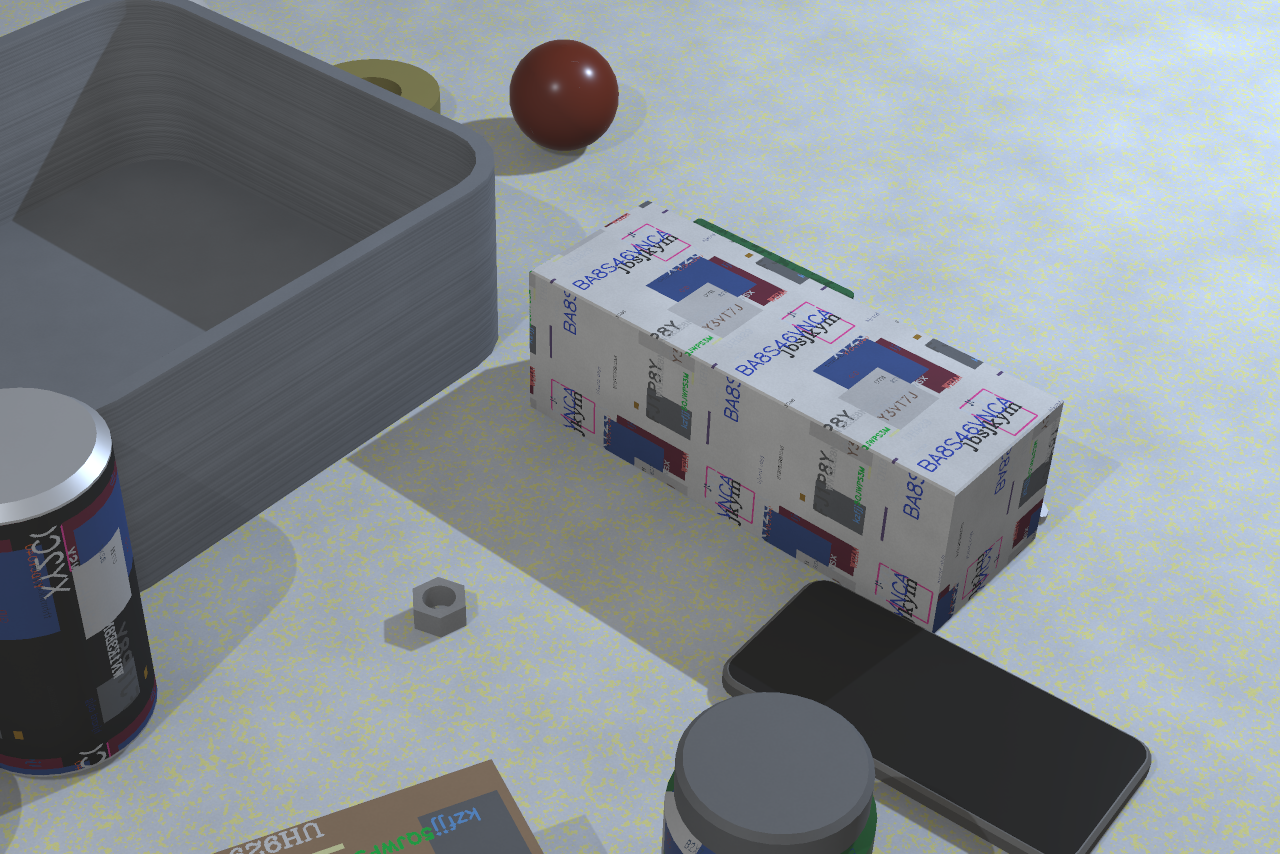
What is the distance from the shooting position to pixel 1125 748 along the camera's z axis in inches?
26.53

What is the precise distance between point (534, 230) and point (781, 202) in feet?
0.41

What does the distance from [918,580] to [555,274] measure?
0.628 feet

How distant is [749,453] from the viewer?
745 mm

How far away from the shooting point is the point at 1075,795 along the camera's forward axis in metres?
0.66

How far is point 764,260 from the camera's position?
2.599 ft

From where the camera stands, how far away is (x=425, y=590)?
723mm

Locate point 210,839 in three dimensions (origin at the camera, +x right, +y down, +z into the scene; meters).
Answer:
(-0.142, 0.136, 0.642)

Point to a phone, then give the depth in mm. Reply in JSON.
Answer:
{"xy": [948, 722], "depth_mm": 681}

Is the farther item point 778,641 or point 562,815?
point 778,641

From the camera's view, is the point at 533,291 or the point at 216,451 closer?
the point at 216,451

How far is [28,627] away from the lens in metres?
0.61

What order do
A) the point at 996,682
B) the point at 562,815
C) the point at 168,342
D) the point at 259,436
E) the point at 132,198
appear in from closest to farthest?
the point at 562,815 → the point at 996,682 → the point at 259,436 → the point at 168,342 → the point at 132,198

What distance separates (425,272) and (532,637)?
0.538ft

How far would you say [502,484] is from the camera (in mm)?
787

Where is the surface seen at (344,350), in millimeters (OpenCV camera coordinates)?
(-117, -30, 768)

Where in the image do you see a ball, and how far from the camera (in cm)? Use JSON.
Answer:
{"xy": [563, 95], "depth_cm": 95.2}

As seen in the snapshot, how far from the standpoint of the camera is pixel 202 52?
915 mm

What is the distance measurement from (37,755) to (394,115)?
32.9cm
